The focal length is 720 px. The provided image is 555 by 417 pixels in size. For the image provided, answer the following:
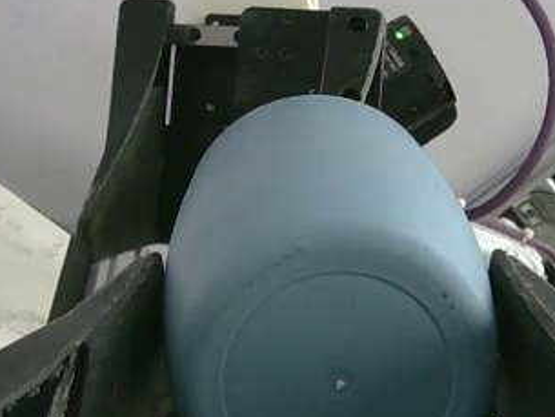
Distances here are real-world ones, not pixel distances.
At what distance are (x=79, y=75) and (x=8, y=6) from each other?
0.300 ft

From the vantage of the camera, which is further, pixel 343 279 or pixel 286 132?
pixel 286 132

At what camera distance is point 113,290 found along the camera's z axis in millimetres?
124

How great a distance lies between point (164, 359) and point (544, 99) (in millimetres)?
791

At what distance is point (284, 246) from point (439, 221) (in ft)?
0.096

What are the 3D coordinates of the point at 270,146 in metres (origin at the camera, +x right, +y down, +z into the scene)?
(-0.001, -0.012, 0.142)

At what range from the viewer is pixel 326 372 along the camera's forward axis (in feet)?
0.380

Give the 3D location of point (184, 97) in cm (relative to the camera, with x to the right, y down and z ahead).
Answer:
(-3.9, -4.8, 30.8)

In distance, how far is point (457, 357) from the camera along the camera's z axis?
0.114 meters

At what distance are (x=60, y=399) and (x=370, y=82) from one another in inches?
8.29

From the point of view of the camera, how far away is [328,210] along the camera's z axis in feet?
0.373

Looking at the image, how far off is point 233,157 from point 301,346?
1.85 inches

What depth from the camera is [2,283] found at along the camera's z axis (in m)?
0.639

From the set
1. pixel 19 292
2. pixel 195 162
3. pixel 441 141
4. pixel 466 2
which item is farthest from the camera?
pixel 441 141

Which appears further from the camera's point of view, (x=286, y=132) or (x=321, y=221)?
(x=286, y=132)

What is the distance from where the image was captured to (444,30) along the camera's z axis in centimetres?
76.4

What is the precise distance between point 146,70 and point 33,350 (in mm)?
193

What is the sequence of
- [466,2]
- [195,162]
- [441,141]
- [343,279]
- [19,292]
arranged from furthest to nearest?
[441,141] > [466,2] > [19,292] > [195,162] > [343,279]

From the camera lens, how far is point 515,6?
0.759 meters

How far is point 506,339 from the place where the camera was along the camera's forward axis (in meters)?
0.121

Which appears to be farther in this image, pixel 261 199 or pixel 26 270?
pixel 26 270

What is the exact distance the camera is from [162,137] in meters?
0.288

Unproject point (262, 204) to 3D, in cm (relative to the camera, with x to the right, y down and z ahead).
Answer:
(-0.2, -0.1, 12.0)
